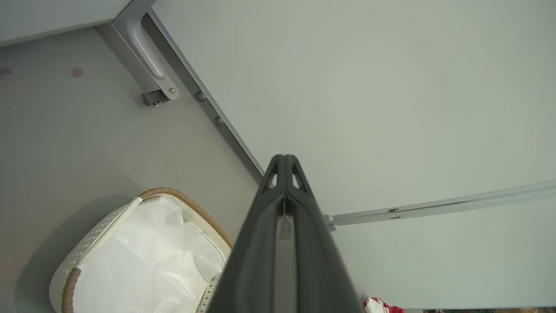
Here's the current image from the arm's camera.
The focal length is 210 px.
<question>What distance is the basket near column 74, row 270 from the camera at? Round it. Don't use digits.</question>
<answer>Twenty-three centimetres</answer>
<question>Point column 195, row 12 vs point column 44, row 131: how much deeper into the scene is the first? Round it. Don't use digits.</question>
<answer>Seventeen centimetres</answer>
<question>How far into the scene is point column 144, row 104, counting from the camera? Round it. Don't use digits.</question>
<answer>Fifty-four centimetres</answer>
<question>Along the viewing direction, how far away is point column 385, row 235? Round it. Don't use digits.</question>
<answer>Ninety-two centimetres</answer>
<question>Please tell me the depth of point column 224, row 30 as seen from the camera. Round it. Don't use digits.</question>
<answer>Fifty-four centimetres</answer>
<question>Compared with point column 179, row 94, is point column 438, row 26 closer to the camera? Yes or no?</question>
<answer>Yes</answer>
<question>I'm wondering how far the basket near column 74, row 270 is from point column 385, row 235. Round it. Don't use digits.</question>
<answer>One hundred one centimetres</answer>
